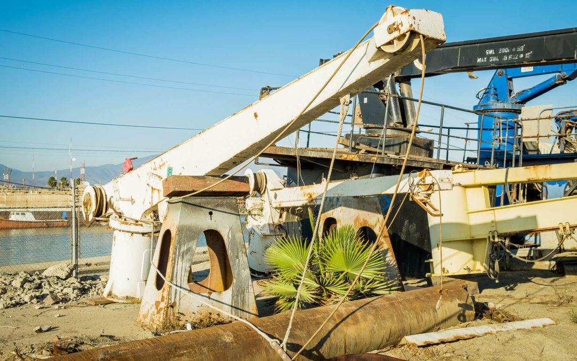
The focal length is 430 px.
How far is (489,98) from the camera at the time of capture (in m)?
15.0

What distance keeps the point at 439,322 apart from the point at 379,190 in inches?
74.6

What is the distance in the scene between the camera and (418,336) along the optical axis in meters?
4.87

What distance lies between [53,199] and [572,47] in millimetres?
42529

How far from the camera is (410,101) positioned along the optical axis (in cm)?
1173

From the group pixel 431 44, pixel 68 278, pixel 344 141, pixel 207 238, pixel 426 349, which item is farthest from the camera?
pixel 344 141

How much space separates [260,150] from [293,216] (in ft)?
10.9

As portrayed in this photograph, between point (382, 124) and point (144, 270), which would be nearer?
point (144, 270)

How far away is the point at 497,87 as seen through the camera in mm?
15008

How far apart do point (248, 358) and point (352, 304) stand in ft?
5.17

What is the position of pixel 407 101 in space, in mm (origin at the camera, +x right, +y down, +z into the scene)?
(3200, -2129, 11664)

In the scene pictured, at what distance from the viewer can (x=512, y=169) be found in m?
5.73

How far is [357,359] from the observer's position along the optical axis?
359cm

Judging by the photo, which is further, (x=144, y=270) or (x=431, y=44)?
(x=144, y=270)

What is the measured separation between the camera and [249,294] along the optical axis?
5516mm

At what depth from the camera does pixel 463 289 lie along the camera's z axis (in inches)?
228

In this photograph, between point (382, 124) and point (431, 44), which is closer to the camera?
point (431, 44)

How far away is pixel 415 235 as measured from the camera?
34.3ft

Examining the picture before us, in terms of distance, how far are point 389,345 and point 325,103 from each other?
2729mm

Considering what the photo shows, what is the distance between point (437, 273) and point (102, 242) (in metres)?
22.8

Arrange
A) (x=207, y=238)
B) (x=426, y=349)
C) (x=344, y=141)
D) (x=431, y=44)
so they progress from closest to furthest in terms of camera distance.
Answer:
1. (x=431, y=44)
2. (x=426, y=349)
3. (x=207, y=238)
4. (x=344, y=141)

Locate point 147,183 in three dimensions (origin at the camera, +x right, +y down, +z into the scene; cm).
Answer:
(-195, 4, 597)

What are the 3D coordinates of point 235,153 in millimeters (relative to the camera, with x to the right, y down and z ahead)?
(-623, -323, 5133)
